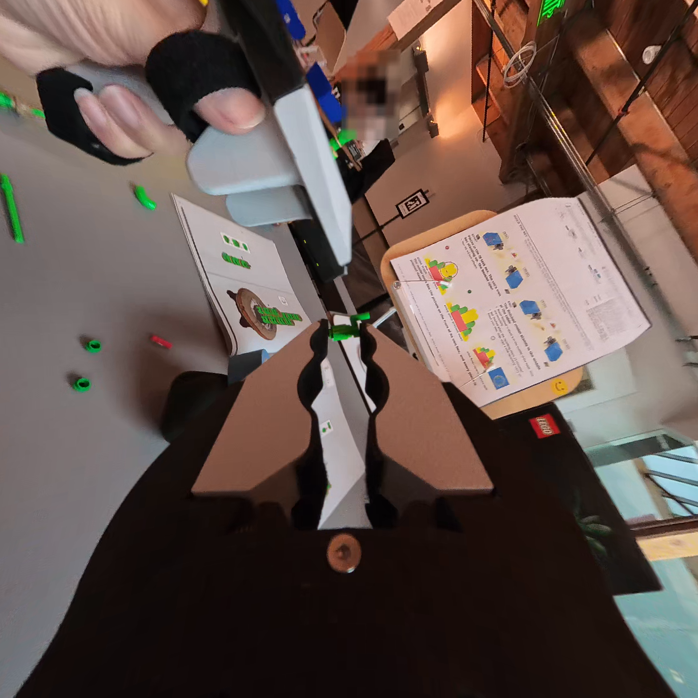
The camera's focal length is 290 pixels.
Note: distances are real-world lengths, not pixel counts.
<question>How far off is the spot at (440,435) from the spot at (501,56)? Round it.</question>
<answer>722 centimeters</answer>
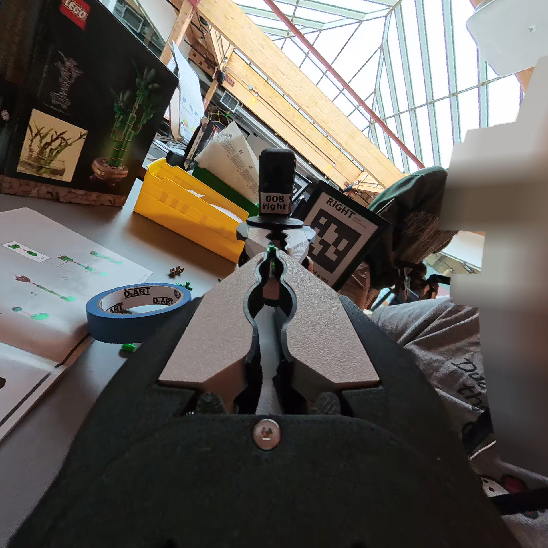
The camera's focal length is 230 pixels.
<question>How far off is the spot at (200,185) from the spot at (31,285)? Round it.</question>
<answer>51 centimeters</answer>
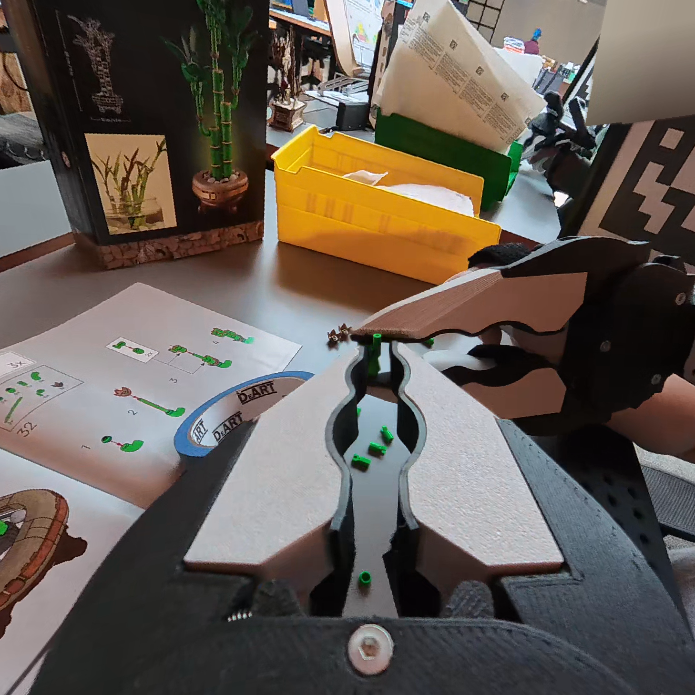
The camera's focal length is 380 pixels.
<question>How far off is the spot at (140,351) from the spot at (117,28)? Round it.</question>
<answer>24 centimeters</answer>
